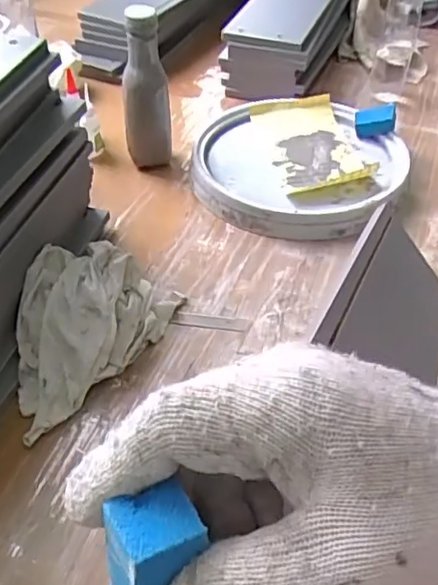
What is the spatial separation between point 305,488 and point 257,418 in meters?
0.026

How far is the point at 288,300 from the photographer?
66.3 cm

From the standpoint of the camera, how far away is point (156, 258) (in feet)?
2.341

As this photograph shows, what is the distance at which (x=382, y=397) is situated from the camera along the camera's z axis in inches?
6.66

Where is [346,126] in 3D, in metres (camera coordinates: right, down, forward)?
(0.193, -0.249, 0.914)

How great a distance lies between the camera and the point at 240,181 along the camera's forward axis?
0.791 meters

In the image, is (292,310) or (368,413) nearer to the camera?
(368,413)

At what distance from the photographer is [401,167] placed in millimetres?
817

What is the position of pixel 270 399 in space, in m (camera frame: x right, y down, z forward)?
(0.015, 0.030, 0.161)

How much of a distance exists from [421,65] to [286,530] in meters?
1.132

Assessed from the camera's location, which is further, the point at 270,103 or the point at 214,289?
the point at 270,103

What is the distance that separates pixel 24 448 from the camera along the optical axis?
1.693ft

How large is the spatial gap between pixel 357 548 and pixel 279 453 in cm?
3.3

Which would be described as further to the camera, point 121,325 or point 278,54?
point 278,54

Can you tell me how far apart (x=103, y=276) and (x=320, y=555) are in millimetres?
457

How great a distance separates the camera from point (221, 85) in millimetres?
1043

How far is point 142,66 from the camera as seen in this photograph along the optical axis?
765mm

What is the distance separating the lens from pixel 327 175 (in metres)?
0.818

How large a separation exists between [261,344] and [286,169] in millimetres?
303

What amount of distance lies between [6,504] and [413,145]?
759 mm

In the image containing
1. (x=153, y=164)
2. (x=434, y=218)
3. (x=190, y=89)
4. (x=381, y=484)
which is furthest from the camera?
(x=190, y=89)

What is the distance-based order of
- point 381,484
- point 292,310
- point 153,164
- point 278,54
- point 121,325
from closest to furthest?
point 381,484 < point 121,325 < point 292,310 < point 153,164 < point 278,54

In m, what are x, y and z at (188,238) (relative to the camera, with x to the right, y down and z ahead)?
(-0.039, -0.068, 0.753)
